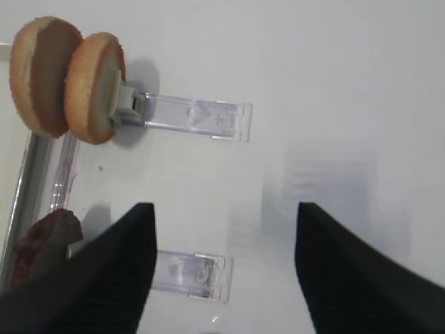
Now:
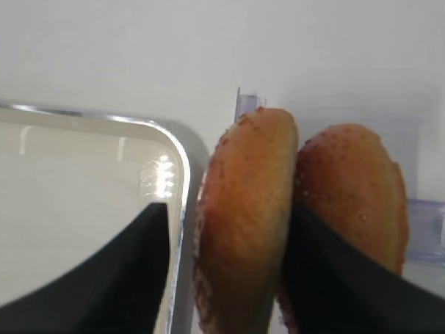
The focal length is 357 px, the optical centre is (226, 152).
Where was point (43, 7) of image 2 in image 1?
out of view
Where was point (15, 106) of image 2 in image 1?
out of view
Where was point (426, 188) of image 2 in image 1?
[181, 92]
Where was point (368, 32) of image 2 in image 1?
[154, 11]
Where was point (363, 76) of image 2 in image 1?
[151, 33]
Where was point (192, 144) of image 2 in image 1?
hidden
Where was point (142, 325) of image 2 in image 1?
on the gripper
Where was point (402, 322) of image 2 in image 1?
on the gripper
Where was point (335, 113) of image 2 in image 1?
[135, 52]
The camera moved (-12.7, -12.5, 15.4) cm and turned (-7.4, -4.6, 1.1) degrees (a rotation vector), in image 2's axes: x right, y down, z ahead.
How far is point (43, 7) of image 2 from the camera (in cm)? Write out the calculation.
Same point in image 1: out of view, so can't triangulate
Depth ≈ 21.2 cm
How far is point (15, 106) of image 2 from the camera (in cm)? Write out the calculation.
Same point in image 1: out of view, so can't triangulate
Depth ≈ 19.2 cm
